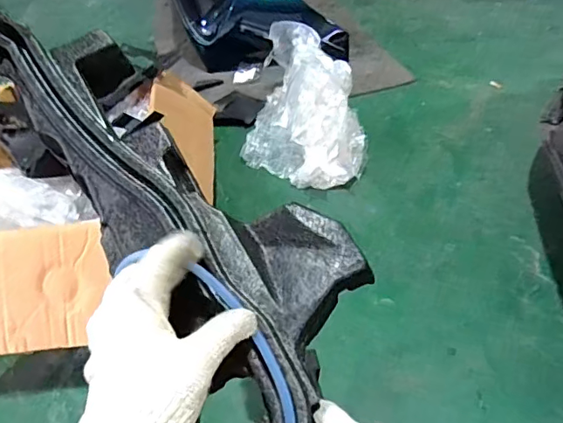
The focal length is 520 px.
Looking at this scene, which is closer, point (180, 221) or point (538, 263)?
point (180, 221)

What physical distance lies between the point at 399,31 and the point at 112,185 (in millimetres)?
1949

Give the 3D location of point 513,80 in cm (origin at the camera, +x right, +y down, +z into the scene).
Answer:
(77.0, -43.3, 171.8)

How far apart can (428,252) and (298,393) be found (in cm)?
87.1

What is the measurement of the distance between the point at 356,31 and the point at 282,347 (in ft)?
6.600

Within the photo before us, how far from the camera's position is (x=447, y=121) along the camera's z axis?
161.4 centimetres

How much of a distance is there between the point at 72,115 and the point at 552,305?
984mm

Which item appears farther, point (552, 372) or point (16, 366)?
point (16, 366)

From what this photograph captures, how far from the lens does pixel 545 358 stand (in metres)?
0.977

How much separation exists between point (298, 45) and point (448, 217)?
72.8 cm

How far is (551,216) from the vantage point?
1337 millimetres

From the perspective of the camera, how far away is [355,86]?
181.4 centimetres

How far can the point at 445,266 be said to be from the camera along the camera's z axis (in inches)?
46.28

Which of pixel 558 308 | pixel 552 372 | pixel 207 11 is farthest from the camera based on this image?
pixel 207 11

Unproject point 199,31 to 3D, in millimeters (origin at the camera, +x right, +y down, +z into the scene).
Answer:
(-315, -691, 1988)

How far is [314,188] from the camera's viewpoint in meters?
1.412

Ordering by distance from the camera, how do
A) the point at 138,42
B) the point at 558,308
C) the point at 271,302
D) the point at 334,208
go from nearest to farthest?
the point at 271,302 → the point at 558,308 → the point at 334,208 → the point at 138,42

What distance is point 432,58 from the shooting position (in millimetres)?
1955

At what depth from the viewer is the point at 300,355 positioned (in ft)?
1.426

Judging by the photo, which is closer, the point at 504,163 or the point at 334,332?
the point at 334,332

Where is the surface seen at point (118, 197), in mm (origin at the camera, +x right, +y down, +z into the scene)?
(-155, -14, 493)

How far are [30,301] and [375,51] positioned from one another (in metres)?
1.561

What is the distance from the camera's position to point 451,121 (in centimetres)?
161.8
